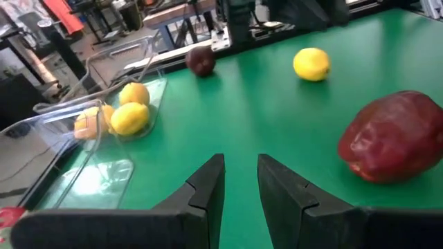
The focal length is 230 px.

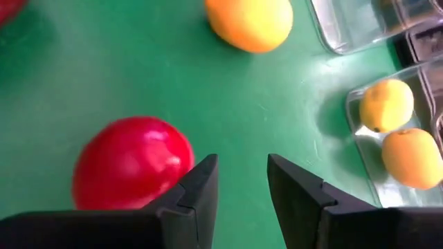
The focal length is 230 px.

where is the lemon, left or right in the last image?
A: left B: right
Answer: B
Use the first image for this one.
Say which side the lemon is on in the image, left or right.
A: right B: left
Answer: A
